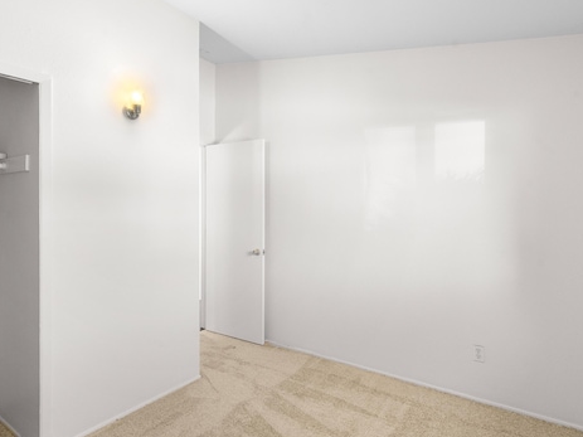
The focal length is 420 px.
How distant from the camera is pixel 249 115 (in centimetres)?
417

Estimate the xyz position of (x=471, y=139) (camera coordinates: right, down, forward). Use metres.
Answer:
(1.35, -0.60, 3.21)

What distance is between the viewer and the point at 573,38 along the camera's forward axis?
294 centimetres

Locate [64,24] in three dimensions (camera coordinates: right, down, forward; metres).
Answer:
(-1.28, -1.10, 2.25)

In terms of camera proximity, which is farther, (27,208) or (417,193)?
(417,193)

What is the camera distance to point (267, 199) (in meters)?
4.12

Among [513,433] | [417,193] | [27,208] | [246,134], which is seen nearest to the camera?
[27,208]

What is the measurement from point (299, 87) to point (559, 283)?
261cm

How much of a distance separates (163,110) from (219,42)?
1035 mm

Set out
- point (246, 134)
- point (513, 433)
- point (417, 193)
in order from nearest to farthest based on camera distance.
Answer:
point (513, 433) → point (417, 193) → point (246, 134)

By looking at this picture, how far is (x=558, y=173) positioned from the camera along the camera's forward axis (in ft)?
9.79

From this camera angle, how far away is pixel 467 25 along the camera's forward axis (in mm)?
2936

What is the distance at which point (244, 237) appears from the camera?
4099mm

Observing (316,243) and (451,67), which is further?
(316,243)

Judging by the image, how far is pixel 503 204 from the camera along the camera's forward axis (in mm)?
3135

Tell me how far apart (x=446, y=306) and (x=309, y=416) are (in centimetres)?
137

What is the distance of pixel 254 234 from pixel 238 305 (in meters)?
0.75

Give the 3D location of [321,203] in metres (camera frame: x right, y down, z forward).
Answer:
(0.27, -0.14, 3.85)

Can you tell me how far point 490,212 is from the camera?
318 cm

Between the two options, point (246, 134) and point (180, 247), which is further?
point (246, 134)

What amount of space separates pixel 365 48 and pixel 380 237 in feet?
5.23

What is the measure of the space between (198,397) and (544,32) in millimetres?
3510

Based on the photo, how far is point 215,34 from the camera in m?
3.34
